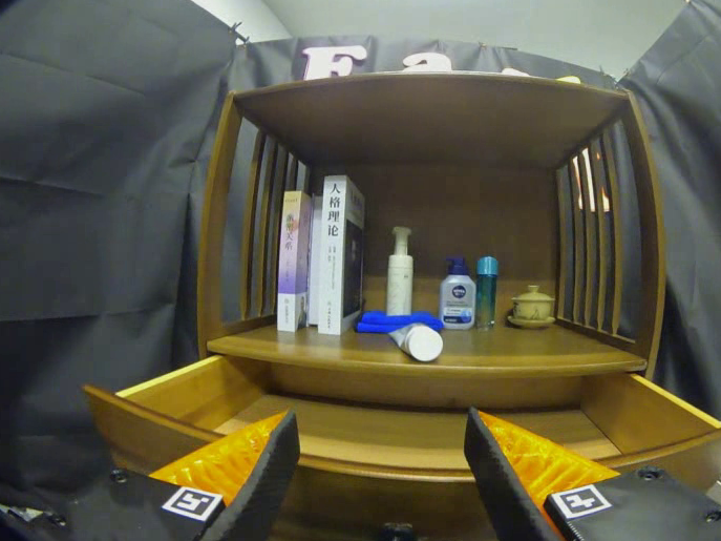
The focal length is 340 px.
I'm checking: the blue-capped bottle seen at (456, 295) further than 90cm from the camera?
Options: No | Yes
No
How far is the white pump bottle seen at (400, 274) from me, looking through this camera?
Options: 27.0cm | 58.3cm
58.3cm
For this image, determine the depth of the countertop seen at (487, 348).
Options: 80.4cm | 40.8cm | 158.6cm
40.8cm
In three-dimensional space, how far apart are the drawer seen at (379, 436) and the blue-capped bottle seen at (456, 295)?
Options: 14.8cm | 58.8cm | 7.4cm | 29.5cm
29.5cm
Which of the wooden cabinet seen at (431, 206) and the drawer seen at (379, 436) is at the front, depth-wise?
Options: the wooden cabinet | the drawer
the drawer
